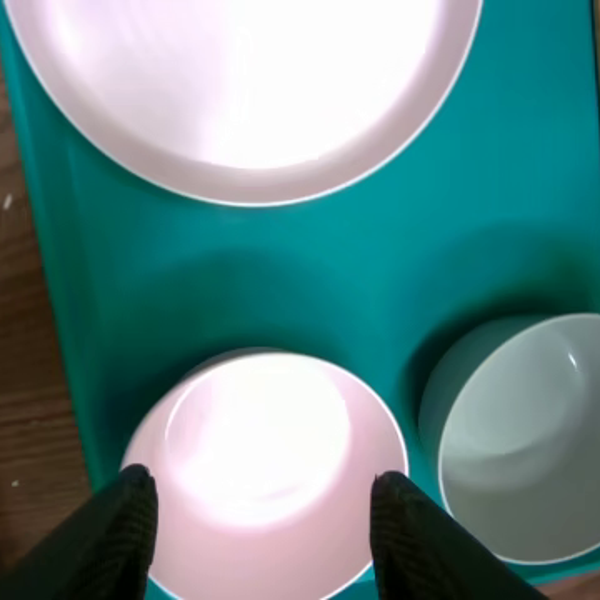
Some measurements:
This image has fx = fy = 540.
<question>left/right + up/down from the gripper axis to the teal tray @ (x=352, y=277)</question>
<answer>Right by 41 mm, down by 31 mm.</answer>
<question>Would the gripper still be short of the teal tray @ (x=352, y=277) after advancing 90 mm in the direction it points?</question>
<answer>Yes.</answer>
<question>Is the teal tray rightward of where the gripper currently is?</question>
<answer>Yes.</answer>
